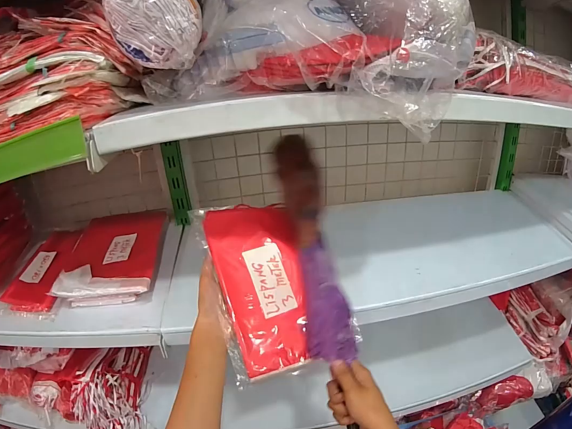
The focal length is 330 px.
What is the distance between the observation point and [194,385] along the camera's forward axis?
35.3 cm

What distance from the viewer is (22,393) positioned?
56.2 cm

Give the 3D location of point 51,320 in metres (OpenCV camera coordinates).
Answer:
(-0.406, 0.180, 0.446)

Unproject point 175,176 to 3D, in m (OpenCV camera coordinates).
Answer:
(-0.237, -0.083, 0.684)

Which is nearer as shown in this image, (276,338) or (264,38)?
(264,38)

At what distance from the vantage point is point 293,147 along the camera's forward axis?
19.98 inches

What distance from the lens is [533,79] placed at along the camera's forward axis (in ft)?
1.203

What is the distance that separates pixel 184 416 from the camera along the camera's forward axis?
1.052 feet

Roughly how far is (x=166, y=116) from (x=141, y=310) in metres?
0.334

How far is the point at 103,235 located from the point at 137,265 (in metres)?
0.159

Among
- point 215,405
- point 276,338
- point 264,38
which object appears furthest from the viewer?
point 276,338

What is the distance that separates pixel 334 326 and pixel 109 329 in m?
0.346

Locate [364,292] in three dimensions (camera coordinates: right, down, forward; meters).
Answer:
(0.125, 0.122, 0.505)

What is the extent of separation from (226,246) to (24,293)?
43.8cm

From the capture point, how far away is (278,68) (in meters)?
0.300

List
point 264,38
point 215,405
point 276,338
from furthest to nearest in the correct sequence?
point 276,338 → point 215,405 → point 264,38

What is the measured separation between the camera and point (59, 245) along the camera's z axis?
23.72 inches

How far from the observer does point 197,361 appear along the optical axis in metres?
0.377

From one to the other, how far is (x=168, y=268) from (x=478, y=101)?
56.9cm

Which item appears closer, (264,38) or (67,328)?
(264,38)

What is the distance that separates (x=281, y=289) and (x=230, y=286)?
0.075 meters

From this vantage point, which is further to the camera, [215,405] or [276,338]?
[276,338]

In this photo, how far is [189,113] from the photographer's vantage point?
0.301 meters
